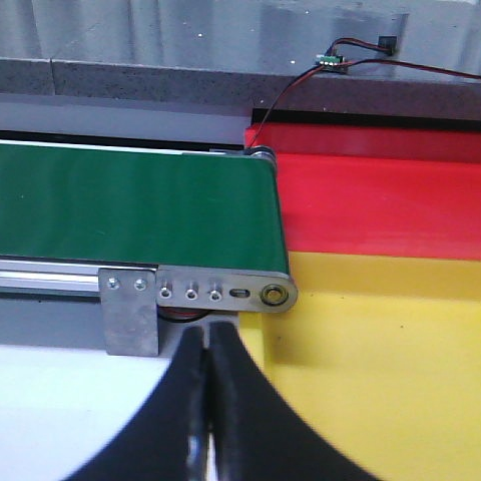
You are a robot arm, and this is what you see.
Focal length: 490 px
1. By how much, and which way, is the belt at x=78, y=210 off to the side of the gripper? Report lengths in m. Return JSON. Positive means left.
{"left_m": 0.087}
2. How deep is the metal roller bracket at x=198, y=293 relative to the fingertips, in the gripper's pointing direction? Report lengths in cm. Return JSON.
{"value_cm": 15.6}
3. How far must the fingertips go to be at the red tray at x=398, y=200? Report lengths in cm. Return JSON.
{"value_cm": 41.5}
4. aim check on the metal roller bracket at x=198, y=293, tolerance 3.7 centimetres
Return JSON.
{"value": false}
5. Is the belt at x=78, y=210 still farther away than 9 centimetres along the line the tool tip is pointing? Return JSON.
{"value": true}
